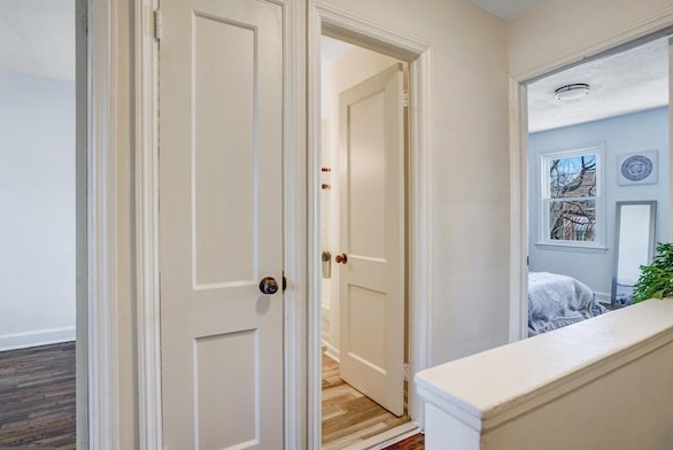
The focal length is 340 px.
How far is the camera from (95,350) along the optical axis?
117cm

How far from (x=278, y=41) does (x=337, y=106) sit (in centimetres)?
139

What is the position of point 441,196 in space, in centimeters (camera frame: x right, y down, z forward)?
(63, -17, 201)

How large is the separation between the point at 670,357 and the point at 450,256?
1.08m

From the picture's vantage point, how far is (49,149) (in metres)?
3.47

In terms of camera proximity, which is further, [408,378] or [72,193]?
[72,193]

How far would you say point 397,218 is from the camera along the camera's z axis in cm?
206

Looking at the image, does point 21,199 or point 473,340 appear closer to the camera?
point 473,340

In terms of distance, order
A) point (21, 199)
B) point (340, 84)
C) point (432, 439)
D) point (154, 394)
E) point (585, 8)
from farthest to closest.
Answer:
1. point (21, 199)
2. point (340, 84)
3. point (585, 8)
4. point (154, 394)
5. point (432, 439)

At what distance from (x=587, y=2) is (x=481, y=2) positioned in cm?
57

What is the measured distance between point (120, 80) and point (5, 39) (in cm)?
249

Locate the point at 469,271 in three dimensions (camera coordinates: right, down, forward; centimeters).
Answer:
(84, 29, 213)

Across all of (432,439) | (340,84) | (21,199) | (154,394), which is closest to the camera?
(432,439)

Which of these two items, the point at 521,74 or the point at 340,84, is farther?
the point at 340,84

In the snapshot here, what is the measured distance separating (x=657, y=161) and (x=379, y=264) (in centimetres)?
449

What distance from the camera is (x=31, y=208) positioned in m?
3.38

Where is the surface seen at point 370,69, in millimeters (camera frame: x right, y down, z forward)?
(245, -1115, 2443)

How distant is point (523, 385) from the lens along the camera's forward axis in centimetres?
68

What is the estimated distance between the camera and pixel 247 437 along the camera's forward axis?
143 centimetres

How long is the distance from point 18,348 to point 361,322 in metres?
3.36

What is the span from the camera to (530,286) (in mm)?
3412

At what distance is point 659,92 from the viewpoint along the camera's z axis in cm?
374

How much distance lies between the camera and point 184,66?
132 cm
